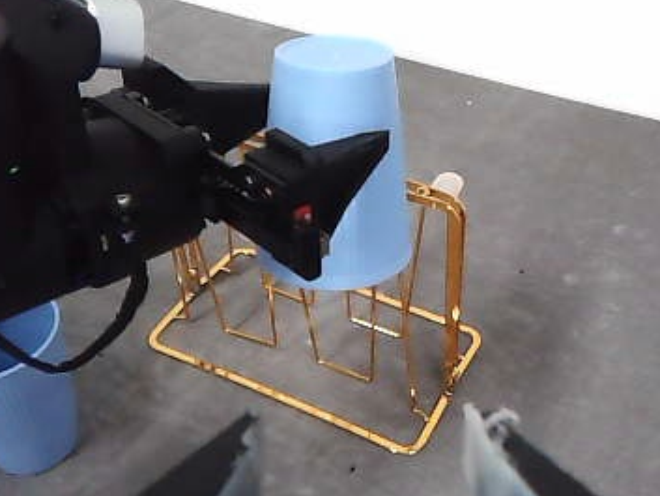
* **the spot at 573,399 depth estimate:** 582 millimeters
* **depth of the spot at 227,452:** 111 millimeters
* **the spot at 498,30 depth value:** 890 millimeters
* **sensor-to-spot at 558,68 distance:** 880 millimeters
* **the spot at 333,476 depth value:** 543 millimeters
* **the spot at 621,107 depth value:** 869 millimeters
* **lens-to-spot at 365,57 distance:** 347 millimeters
